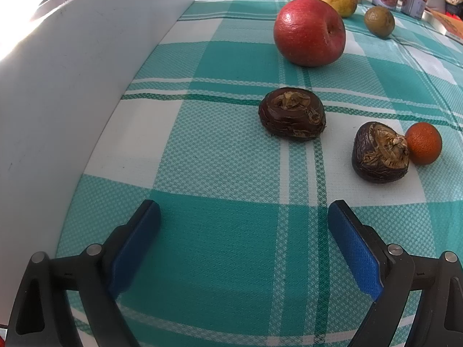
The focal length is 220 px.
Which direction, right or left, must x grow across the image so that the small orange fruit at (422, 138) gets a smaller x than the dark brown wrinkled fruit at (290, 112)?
left
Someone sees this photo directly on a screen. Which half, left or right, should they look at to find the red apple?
right
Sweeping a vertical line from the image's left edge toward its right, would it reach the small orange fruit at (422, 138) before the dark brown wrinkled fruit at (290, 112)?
no
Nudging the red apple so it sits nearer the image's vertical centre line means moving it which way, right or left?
left
